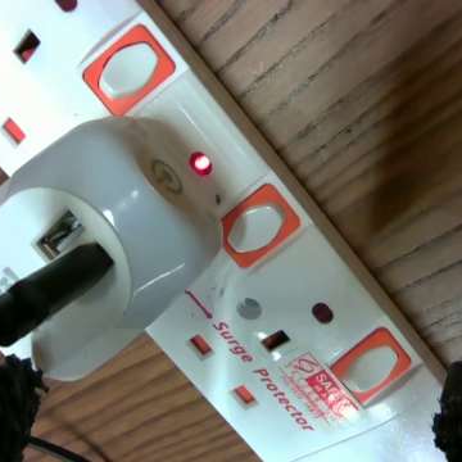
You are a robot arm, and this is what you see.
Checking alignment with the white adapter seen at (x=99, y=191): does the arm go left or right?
left
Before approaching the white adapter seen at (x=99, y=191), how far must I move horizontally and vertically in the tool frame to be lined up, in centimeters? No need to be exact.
left: 3; up: 4
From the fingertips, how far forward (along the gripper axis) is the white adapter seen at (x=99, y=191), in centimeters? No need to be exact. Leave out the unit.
1
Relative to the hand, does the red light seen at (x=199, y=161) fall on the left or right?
left
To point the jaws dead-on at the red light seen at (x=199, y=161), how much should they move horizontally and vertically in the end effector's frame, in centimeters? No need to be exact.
left: 1; up: 4
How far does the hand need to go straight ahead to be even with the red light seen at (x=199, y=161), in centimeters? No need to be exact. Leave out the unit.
4
